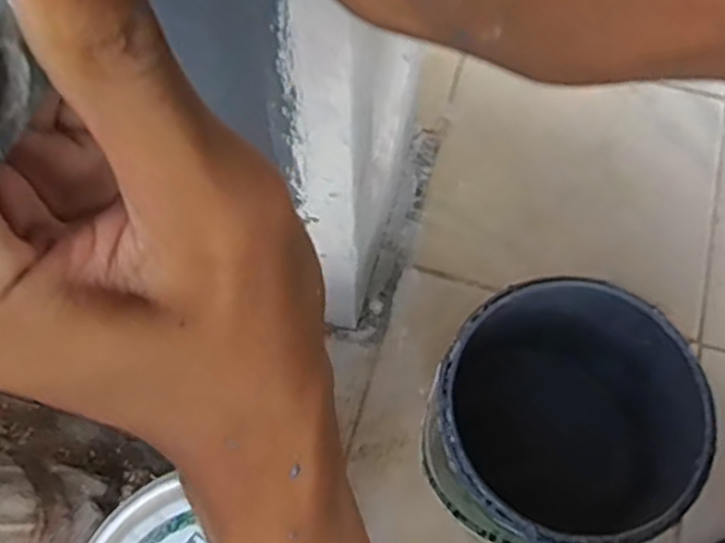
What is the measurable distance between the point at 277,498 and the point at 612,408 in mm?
512

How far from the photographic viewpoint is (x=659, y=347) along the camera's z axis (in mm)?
516

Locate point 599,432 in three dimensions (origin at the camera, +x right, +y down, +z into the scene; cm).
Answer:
(20.4, 13.9, 61.6)

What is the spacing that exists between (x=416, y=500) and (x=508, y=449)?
0.308 feet

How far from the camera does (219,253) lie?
12.9cm

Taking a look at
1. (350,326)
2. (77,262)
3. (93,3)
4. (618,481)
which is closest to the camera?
(93,3)

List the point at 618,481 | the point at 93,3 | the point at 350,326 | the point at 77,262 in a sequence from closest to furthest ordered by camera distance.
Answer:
the point at 93,3
the point at 77,262
the point at 618,481
the point at 350,326

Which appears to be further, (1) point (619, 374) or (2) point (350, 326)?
(2) point (350, 326)

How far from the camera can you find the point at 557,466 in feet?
2.047

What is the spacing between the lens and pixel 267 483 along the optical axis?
0.162 meters

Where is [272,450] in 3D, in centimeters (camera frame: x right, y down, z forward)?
(-2.0, 3.9, 15.8)

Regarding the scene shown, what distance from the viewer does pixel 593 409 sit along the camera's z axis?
0.621 meters

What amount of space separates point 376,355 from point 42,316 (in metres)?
0.582

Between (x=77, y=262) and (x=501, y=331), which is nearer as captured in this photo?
(x=77, y=262)

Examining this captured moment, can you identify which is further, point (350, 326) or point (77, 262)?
point (350, 326)

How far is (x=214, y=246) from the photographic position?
12.8 cm

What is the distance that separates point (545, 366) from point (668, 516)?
19.3 centimetres

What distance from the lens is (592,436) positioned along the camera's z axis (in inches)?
24.34

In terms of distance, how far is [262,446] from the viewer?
0.156 metres

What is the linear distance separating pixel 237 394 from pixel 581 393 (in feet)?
1.747

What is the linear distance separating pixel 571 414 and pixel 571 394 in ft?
0.058

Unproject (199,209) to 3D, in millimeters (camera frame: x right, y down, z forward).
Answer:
(-28, -11, 126)

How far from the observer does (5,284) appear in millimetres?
121
